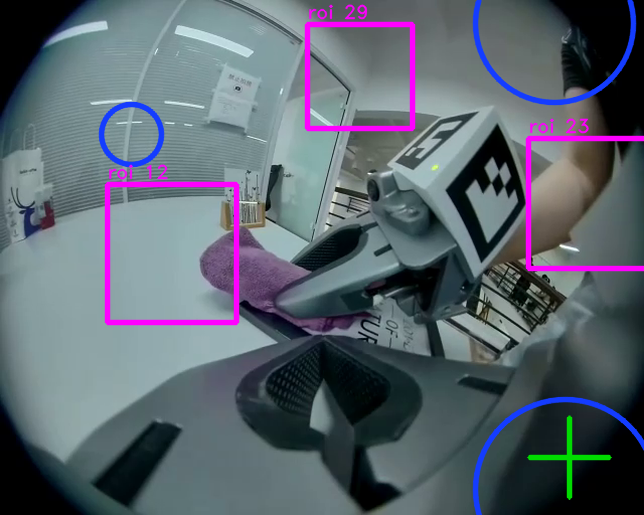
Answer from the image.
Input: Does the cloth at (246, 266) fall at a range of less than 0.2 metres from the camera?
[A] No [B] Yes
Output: [B]
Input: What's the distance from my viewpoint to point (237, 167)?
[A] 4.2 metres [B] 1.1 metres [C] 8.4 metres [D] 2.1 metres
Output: [B]
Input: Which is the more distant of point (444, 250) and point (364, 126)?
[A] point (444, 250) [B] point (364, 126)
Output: [B]
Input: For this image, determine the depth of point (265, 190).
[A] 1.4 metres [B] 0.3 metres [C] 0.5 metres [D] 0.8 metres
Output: [A]
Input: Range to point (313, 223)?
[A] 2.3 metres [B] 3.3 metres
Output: [A]
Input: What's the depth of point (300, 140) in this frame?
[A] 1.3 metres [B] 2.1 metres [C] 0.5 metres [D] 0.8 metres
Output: [B]
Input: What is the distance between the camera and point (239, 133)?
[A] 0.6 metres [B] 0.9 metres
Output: [B]
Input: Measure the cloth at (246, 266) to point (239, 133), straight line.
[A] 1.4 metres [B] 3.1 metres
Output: [A]
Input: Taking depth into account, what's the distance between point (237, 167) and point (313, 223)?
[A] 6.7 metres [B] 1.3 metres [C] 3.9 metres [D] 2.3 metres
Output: [B]
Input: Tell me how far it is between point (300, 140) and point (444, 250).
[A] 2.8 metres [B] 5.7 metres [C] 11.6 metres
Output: [A]
